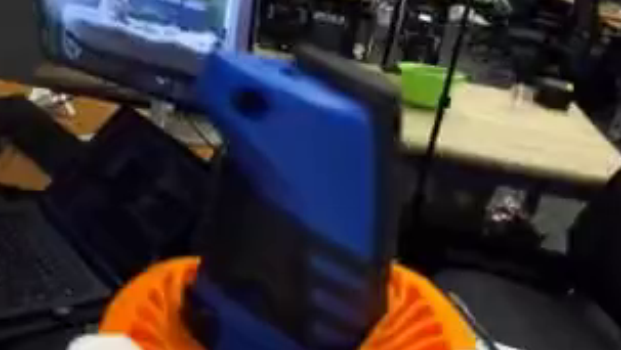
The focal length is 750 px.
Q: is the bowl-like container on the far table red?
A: no, it's green
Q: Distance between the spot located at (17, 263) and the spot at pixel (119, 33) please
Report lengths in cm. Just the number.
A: 69
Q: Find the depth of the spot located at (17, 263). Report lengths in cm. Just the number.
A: 93
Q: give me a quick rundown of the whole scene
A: A cluttered indoor workspace, a bit blurry, with orange ribbed gripper fingers around a blue and black object in the foreground. There's a lit screen at upper left and a light wood table behind with a bright green container on it. Dark items and equipment fill the sides and background.
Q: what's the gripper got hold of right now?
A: a blue and black boxy object
